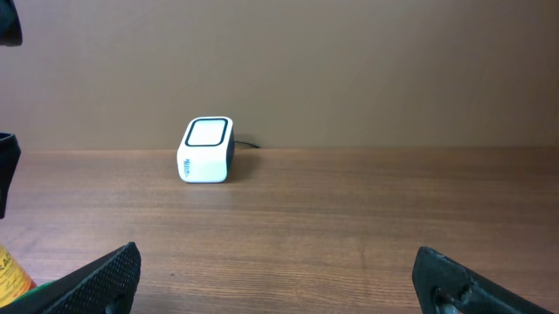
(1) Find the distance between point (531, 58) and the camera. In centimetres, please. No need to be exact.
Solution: 52 cm
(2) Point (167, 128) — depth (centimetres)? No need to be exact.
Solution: 65 cm
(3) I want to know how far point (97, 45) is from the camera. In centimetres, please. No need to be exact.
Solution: 58 cm
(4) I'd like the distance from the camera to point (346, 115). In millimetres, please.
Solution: 601 mm
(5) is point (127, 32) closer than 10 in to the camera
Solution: no
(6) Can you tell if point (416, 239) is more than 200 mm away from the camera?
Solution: yes
